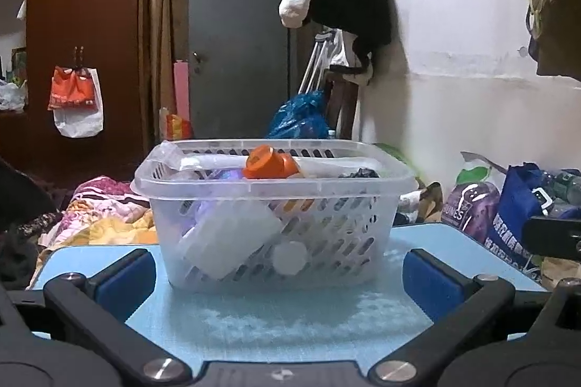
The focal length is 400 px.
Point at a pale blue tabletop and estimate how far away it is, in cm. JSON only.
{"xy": [284, 322], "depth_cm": 35.5}
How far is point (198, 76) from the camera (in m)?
2.746
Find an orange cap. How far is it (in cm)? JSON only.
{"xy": [270, 162], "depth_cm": 38.4}
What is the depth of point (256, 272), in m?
0.399
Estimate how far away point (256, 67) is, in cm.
286.7
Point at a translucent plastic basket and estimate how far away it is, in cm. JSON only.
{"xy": [334, 253], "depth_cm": 40.1}
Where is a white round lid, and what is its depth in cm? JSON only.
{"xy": [290, 257], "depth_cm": 39.9}
